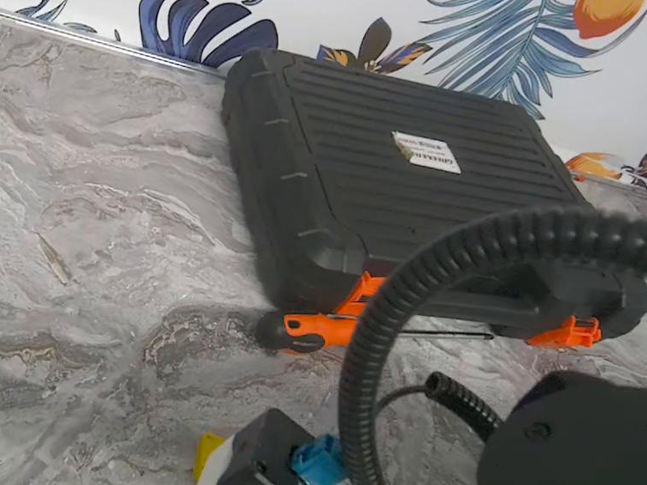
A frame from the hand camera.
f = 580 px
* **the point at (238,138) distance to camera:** 595 millimeters
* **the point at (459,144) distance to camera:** 666 millimeters
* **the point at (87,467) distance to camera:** 343 millimeters
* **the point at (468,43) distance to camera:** 811 millimeters
